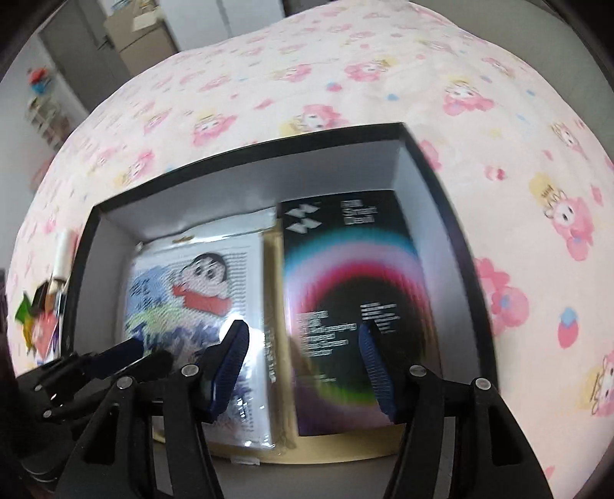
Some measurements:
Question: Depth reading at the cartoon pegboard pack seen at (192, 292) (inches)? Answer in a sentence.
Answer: It's 7.1 inches away.

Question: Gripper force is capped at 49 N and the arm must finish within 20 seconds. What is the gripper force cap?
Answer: 49 N

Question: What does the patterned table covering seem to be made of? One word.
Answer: Fabric

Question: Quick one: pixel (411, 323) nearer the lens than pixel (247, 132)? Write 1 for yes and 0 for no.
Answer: 1

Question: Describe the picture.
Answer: A black gripper reaches over a black-rimmed box holding a cartoon-printed pack and a dark pack with a rainbow arc, on a pale pink patterned cloth.

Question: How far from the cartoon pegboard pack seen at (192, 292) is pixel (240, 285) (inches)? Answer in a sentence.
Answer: That's roughly 1.7 inches.

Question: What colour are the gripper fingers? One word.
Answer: Black

